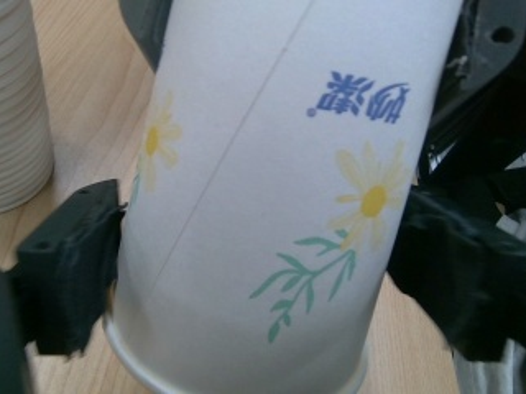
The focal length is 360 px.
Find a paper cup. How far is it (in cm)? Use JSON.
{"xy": [296, 82], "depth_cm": 5.4}
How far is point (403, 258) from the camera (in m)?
0.082
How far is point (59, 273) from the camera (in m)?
0.063
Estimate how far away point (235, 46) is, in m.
0.059
